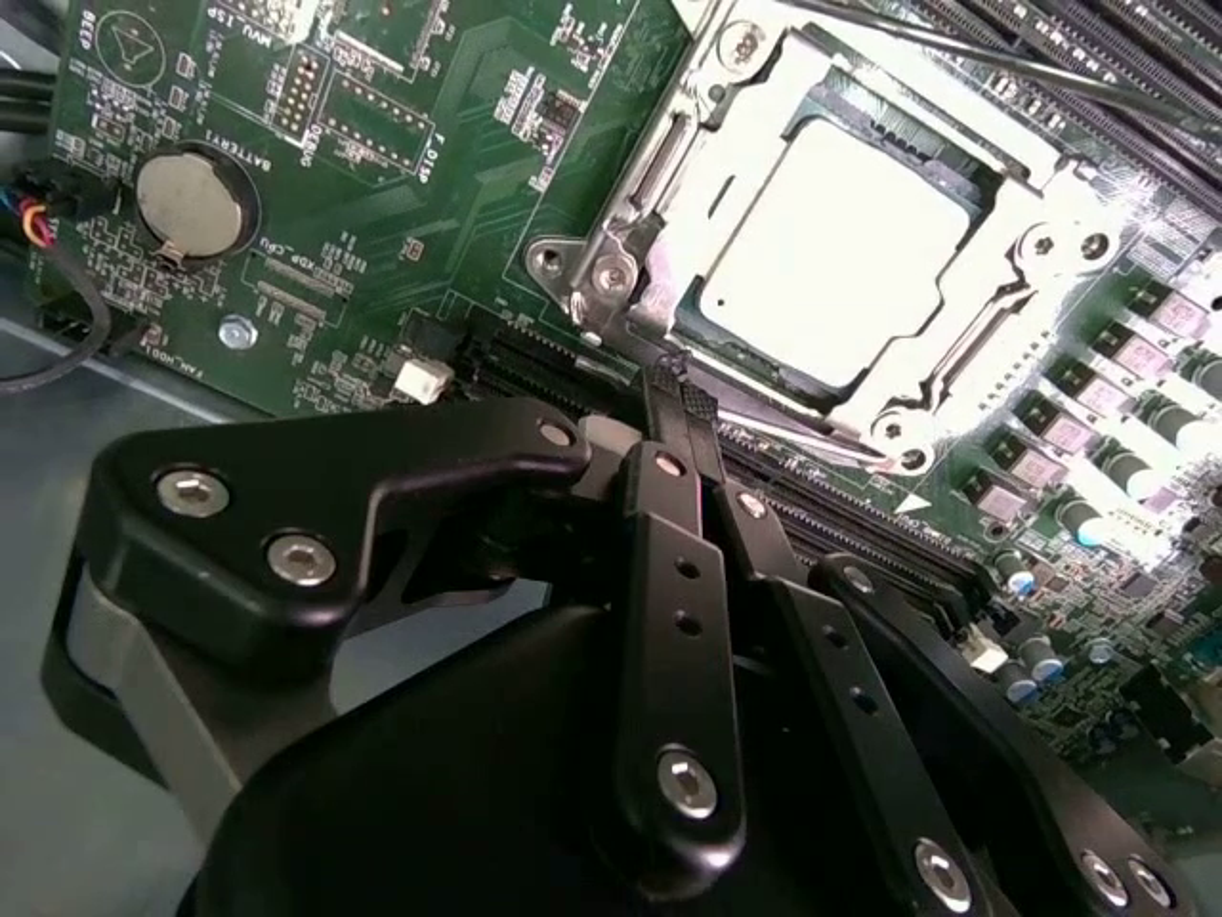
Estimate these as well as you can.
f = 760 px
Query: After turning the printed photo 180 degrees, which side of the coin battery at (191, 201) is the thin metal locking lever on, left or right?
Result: Left
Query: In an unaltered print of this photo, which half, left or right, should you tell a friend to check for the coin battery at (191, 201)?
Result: Left
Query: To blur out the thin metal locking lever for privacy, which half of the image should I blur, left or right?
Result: Right
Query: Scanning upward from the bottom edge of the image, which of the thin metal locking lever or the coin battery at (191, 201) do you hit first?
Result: The thin metal locking lever
